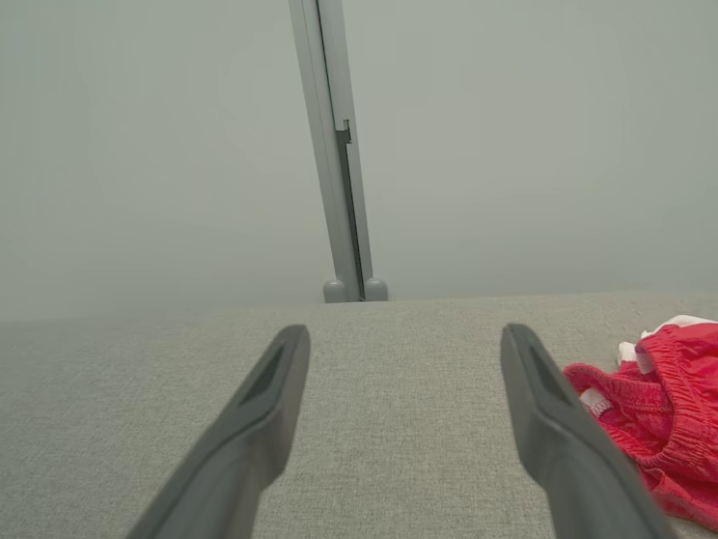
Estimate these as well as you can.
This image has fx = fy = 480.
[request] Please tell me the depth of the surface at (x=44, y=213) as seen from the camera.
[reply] About 0.873 meters.
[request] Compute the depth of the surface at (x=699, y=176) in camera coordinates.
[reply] Its depth is about 0.685 meters.
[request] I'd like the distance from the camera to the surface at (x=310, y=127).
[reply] Maybe 0.749 meters.
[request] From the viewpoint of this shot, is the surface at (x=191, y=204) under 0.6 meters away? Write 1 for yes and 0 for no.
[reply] 0
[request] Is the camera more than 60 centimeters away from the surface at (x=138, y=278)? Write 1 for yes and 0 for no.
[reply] 1
